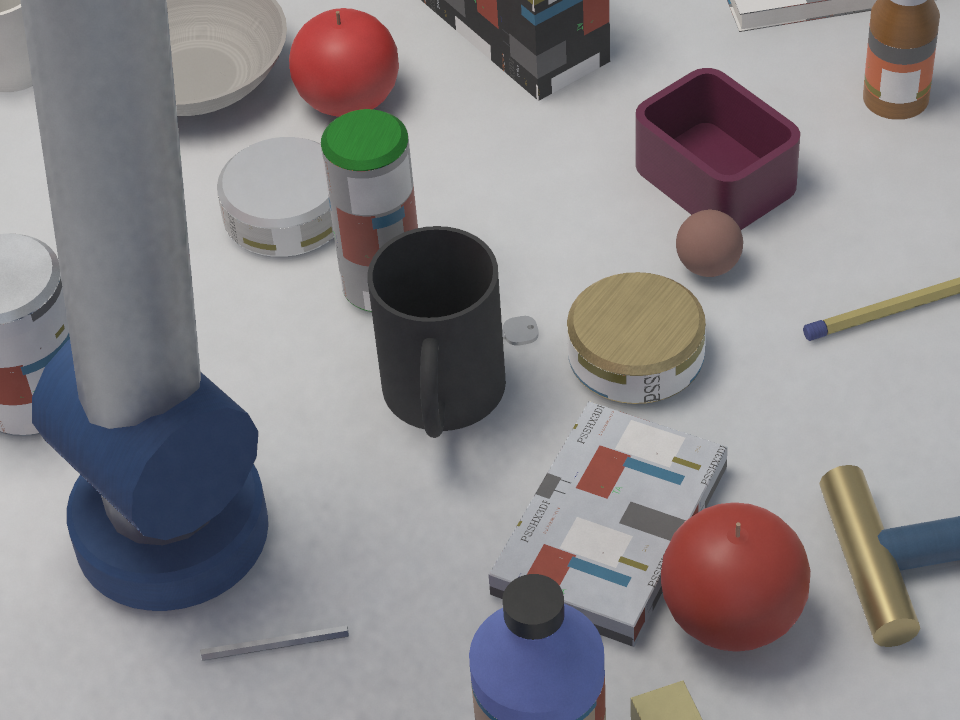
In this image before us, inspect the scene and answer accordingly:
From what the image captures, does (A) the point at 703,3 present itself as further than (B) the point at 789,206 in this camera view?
Yes

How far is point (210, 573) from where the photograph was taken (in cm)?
128.6

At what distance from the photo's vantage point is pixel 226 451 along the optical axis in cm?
124.7

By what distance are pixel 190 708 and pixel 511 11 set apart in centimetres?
54.4

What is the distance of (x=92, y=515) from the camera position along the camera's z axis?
1.308 m

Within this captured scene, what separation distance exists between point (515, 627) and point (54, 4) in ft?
1.201

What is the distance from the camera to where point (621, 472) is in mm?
1325

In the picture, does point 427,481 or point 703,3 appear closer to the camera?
point 427,481

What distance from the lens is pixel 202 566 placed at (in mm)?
1282

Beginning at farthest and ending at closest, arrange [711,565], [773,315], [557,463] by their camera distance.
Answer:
[773,315], [557,463], [711,565]

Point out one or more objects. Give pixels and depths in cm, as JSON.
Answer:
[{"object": "bottle", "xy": [537, 658], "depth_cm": 110.8}, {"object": "box", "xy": [611, 516], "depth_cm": 130.4}]

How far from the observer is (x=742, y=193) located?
145.3 centimetres

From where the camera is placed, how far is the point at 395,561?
131.8 cm

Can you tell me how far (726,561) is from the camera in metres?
1.215

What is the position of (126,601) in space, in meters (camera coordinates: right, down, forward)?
(-0.203, 0.139, 1.298)

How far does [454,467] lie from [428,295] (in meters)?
0.111

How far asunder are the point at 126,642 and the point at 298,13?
550 millimetres

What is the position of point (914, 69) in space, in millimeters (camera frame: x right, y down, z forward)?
(289, -193, 1506)
